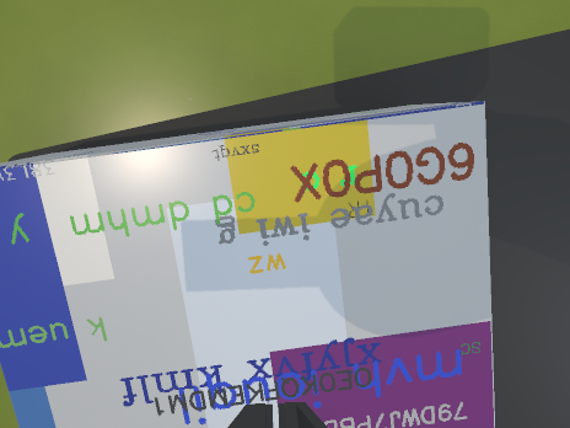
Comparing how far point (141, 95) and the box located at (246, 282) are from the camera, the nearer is the box located at (246, 282).
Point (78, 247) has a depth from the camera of 5 in.
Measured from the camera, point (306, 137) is 5 in away.
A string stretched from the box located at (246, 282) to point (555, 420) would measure 8 in.
